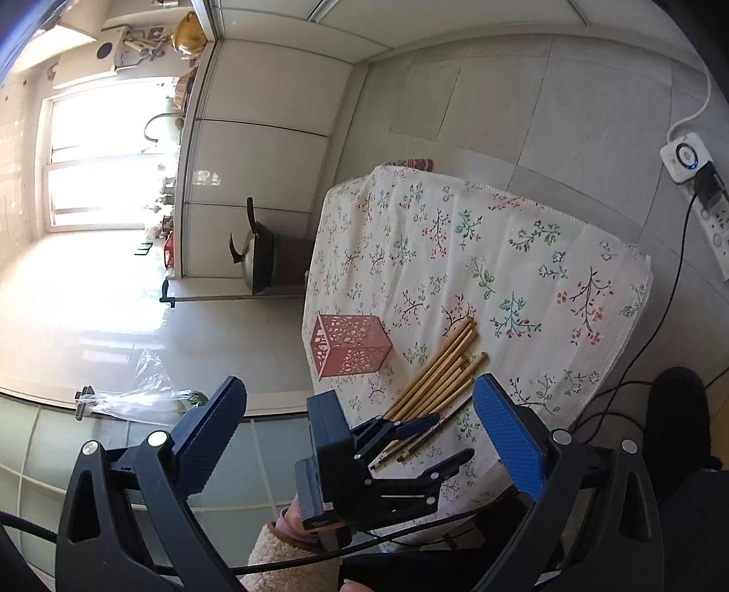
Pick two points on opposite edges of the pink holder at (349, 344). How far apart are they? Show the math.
Physical span: about 9.5 cm
Edges: (347, 315), (354, 375)
Apparent span = sqrt((354 - 347)^2 + (375 - 315)^2) = 60 px
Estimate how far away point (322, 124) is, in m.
1.133
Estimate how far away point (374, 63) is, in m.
0.985
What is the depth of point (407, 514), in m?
0.194
